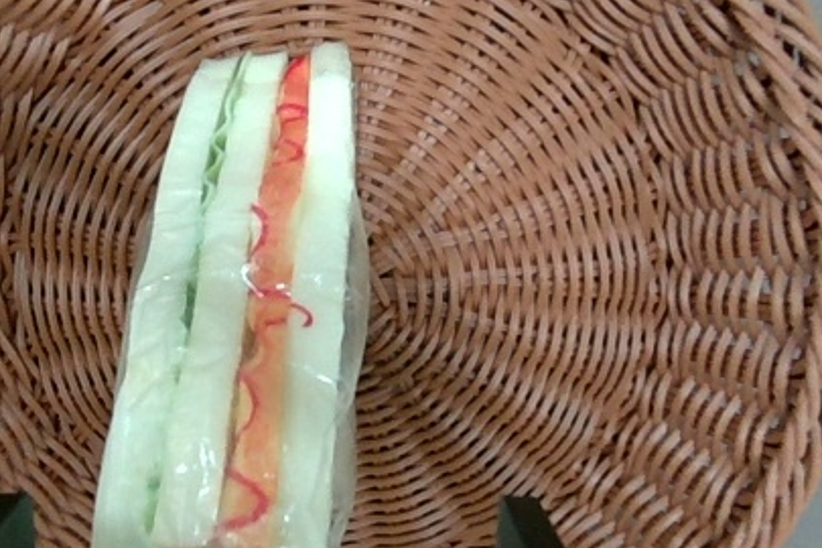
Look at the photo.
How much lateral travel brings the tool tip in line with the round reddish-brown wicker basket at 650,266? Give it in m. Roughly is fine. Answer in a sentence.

Centering the tool tip on the round reddish-brown wicker basket at 650,266 calls for a sideways translation of 0.12 m to the right.

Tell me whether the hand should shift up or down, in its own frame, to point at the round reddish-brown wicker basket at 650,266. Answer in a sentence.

To aim directly at the round reddish-brown wicker basket at 650,266, the end effector must shift, in its own frame, up.

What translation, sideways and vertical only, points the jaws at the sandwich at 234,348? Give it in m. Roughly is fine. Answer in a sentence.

To line the gripper up with the sandwich at 234,348, it should move 0.01 m to the left and 0.03 m up.

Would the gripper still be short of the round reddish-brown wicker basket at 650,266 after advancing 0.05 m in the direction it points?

yes

